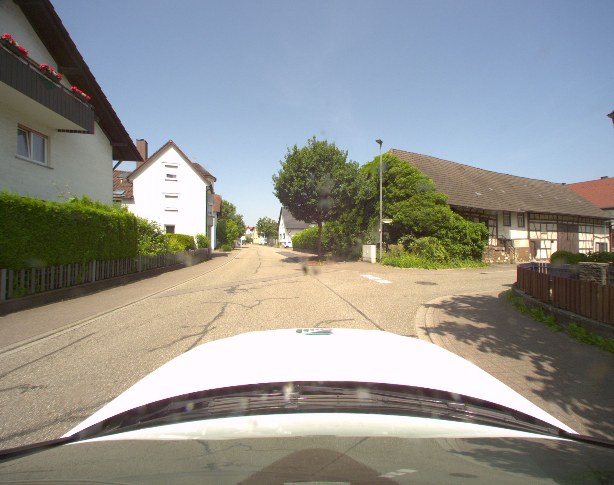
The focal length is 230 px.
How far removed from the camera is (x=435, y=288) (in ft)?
24.8

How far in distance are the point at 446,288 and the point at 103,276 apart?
1137cm

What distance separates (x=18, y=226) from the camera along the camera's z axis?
5.06 metres

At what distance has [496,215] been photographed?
1850 cm

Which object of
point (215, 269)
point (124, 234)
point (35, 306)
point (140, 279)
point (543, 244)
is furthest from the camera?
point (543, 244)

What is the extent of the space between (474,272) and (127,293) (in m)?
15.2

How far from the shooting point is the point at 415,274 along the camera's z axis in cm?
1075

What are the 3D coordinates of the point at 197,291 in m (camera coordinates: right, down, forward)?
(-3.62, 1.58, 7.31)

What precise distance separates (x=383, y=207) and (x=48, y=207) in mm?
16624

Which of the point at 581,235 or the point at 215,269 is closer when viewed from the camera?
the point at 215,269

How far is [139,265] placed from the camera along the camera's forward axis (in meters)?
9.38

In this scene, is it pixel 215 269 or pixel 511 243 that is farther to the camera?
pixel 511 243

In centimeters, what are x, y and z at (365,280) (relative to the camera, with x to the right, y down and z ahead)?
(216, 152, 909)

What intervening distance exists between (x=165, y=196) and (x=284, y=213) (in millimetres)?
35968

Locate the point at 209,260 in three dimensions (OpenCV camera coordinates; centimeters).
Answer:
(-818, 156, 1850)

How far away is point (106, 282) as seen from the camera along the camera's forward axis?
24.7 feet

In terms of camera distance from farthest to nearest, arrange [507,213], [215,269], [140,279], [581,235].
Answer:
[581,235]
[507,213]
[215,269]
[140,279]

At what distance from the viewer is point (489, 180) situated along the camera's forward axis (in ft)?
71.1

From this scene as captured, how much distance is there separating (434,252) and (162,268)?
14.6 metres

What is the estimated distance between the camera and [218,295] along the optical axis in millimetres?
6747

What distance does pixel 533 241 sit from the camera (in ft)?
67.2

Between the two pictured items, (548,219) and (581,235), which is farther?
(581,235)

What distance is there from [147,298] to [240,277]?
375cm
